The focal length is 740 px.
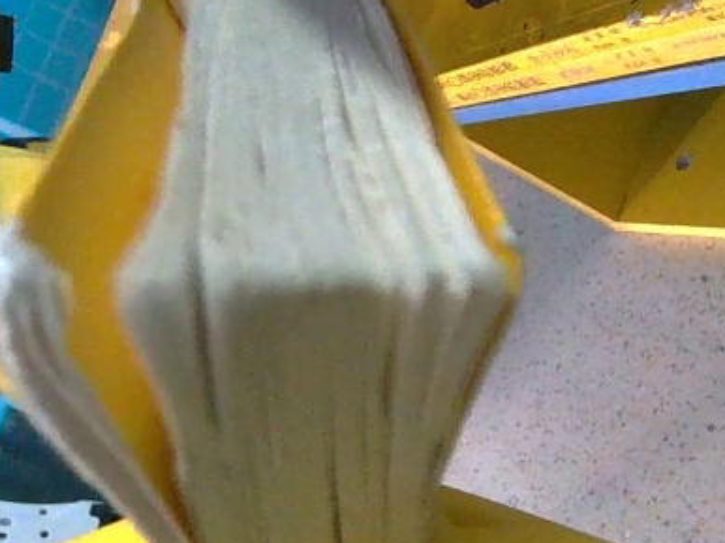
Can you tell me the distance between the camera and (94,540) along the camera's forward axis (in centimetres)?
7.3

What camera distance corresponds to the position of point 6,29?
0.896 feet

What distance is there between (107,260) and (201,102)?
0.65 inches

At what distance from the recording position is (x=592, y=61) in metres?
0.24

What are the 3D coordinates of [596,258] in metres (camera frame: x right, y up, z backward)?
(0.136, 0.008, -0.437)

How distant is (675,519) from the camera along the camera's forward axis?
332 millimetres

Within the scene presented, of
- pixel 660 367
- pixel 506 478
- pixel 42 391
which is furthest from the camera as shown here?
pixel 506 478

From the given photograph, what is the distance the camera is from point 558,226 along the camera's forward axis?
477 mm

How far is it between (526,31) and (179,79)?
0.22 meters

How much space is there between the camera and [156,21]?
0.214 ft

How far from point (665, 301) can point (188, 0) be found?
36.0 centimetres

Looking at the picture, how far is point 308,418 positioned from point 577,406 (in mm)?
376

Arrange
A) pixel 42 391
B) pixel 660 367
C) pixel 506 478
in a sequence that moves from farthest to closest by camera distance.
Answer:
1. pixel 506 478
2. pixel 660 367
3. pixel 42 391

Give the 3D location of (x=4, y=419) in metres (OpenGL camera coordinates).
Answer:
(-0.404, -0.168, -0.810)

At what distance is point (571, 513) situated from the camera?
38.2 cm

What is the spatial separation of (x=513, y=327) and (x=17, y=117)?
1.901 feet

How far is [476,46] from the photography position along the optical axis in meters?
0.28

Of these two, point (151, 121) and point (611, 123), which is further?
point (611, 123)

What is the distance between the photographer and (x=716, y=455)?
328mm

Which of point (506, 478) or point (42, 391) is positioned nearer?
point (42, 391)

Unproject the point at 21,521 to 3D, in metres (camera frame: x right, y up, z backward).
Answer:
(-0.247, -0.181, -0.523)

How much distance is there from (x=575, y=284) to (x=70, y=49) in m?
0.60

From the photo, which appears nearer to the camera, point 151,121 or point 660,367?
point 151,121
